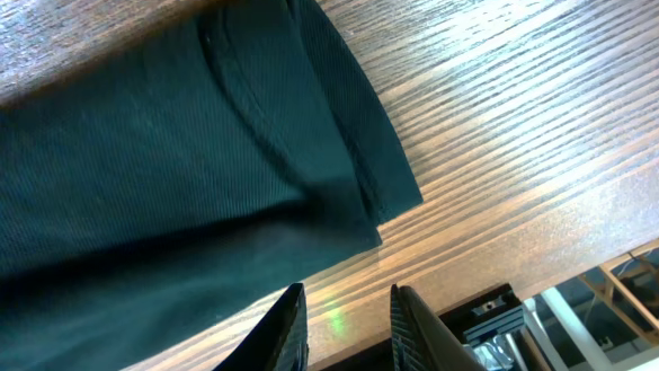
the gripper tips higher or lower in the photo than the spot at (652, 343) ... higher
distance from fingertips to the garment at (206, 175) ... 6.4 cm
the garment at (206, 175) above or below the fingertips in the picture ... above
